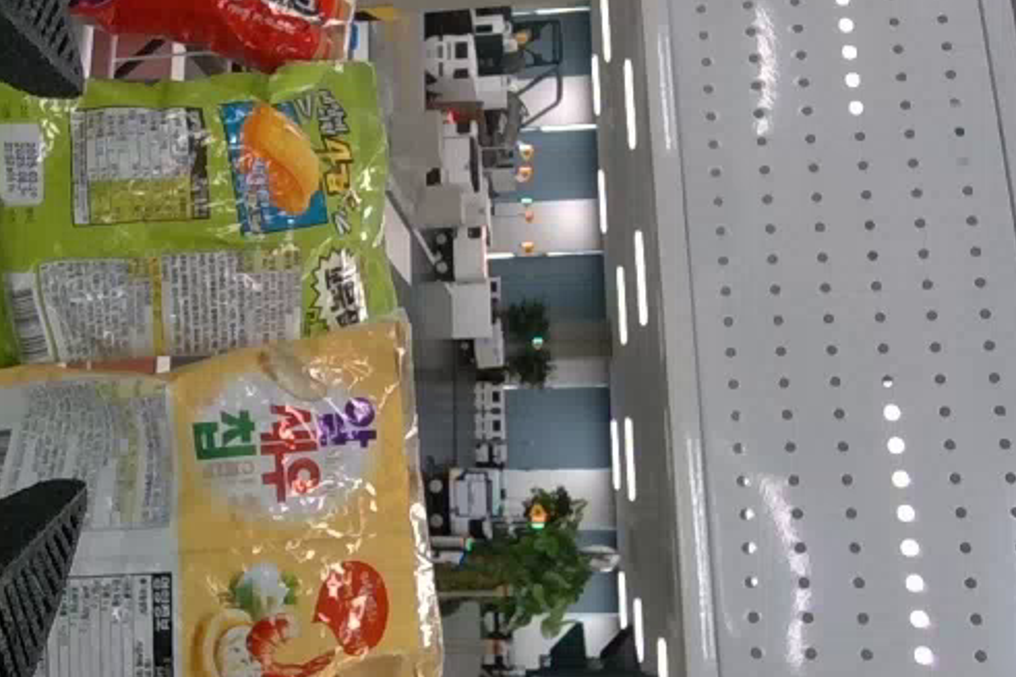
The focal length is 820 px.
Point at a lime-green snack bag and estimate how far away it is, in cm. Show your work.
Pixel: (201, 216)
Opposite edges: (161, 83), (177, 354)
Size in the image = √((177 - 161)² + (354 - 83)²) = 271 px
Actual size ≈ 13.7 cm
Depth = focal length · actual size / size in the image = 820 · 13.7 / 271 = 41.5 cm
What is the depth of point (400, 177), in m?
6.23
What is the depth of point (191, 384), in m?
0.39
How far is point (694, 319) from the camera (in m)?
0.42
